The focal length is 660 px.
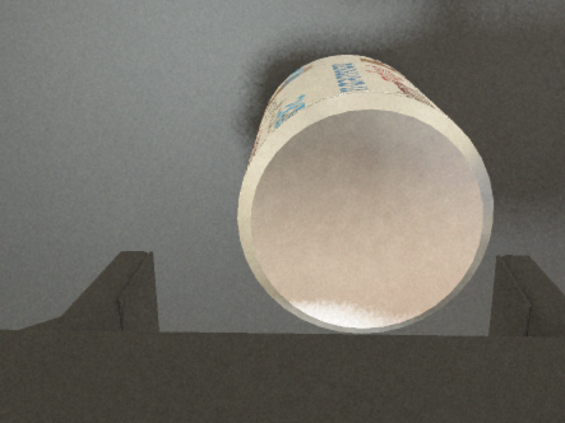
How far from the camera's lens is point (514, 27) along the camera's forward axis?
27.3cm

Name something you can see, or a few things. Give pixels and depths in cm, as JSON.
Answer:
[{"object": "can", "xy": [361, 199], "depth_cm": 18.5}]

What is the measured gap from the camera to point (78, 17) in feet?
0.913

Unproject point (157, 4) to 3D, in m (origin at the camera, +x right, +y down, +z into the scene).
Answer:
(-0.052, -0.086, 0.275)

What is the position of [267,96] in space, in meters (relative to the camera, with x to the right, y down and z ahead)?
(-0.007, -0.050, 0.286)

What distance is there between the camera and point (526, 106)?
284mm

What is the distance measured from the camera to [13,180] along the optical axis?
0.302 meters

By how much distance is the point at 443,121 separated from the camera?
18.0cm

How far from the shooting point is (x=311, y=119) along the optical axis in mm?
179

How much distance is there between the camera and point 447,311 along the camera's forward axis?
1.040ft

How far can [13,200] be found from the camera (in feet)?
1.003
